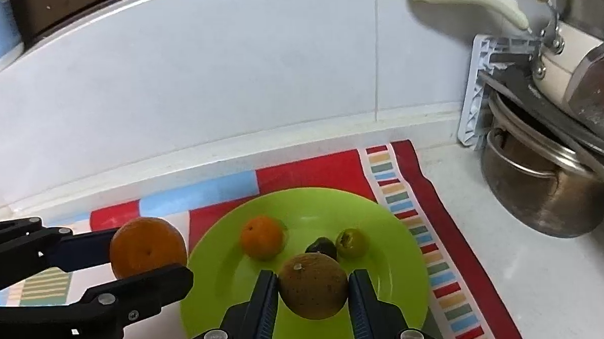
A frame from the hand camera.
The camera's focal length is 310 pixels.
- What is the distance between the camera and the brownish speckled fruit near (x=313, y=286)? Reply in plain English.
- The estimated depth of the brownish speckled fruit near (x=313, y=286) from the camera is 112 millimetres.
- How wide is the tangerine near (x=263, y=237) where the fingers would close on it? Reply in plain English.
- The breadth of the tangerine near (x=263, y=237) is about 42 millimetres.
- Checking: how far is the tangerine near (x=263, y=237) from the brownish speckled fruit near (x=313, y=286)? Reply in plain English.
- Straight-line distance, the tangerine near (x=263, y=237) to the brownish speckled fruit near (x=313, y=286): 172 millimetres.
